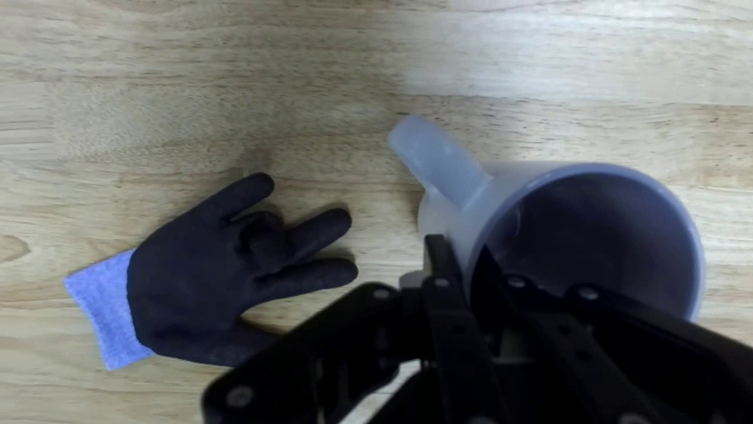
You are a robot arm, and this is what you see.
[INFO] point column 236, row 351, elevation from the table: 1.6 centimetres
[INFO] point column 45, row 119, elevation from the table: 0.0 centimetres
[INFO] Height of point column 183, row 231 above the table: 1.8 centimetres
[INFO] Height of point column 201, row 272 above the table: 1.9 centimetres
